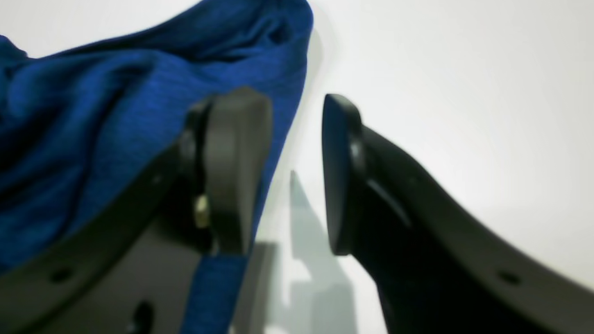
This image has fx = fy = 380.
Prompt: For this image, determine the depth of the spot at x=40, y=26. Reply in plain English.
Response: The picture puts the spot at x=40, y=26 at a depth of 235 millimetres.

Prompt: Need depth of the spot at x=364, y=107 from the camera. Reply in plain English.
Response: Seen from the camera, the spot at x=364, y=107 lies at a depth of 203 millimetres.

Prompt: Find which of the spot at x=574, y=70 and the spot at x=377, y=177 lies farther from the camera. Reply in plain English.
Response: Comparing how far the spot at x=574, y=70 and the spot at x=377, y=177 are from the camera, the farther is the spot at x=574, y=70.

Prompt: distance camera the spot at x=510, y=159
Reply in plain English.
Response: From the viewpoint of this photo, the spot at x=510, y=159 is 190 millimetres away.

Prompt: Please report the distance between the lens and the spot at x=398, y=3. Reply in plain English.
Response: The distance between the lens and the spot at x=398, y=3 is 208 millimetres.

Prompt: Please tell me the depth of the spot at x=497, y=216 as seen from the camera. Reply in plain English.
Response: The spot at x=497, y=216 sits 187 millimetres from the camera.

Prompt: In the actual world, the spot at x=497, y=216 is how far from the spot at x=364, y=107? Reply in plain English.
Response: The distance from the spot at x=497, y=216 to the spot at x=364, y=107 is 86 millimetres.

